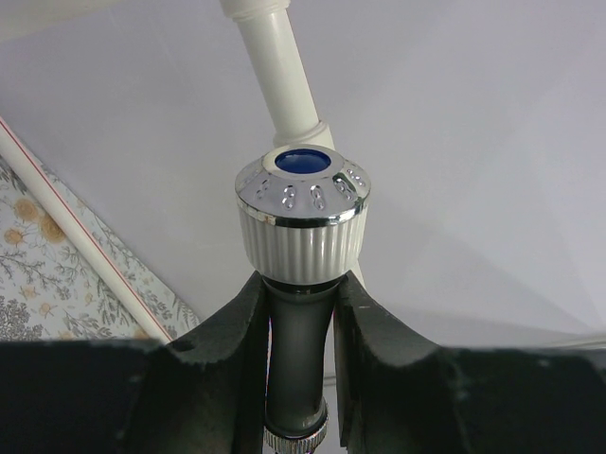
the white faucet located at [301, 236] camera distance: 9.6 cm
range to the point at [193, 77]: 41.6 cm
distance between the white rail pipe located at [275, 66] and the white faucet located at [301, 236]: 12.6 cm
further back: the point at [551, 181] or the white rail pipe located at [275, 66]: the point at [551, 181]
